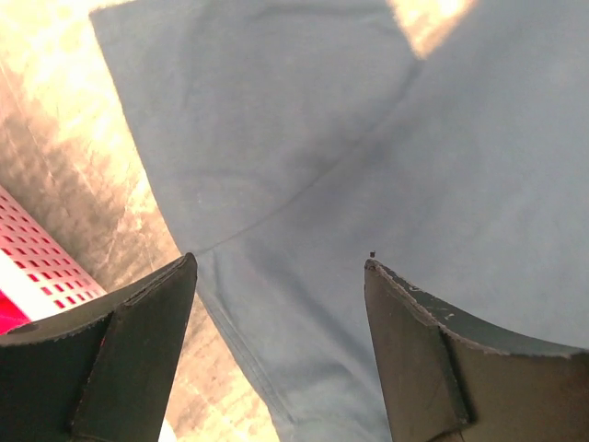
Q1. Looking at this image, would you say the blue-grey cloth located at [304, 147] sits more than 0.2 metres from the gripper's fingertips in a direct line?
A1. No.

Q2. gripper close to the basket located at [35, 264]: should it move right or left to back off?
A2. Right.

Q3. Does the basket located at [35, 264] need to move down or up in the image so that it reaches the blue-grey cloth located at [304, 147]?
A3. Up.

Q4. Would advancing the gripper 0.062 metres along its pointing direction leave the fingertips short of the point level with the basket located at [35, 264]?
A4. No.

